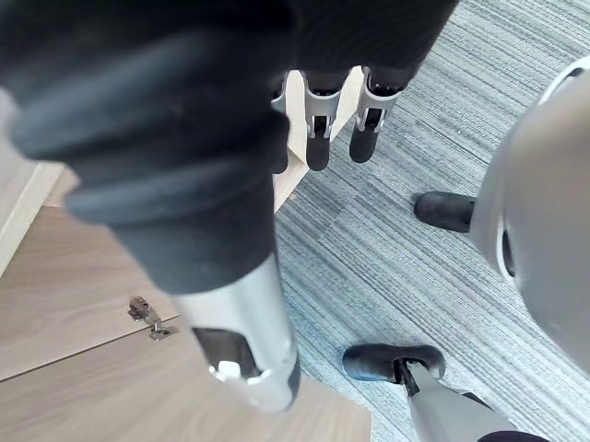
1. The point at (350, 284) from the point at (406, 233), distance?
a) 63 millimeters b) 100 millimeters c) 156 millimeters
c)
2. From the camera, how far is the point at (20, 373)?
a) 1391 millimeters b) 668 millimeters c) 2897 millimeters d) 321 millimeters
d)
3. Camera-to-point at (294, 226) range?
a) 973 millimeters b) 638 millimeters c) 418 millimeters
b)
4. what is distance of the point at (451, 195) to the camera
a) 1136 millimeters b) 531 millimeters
b)
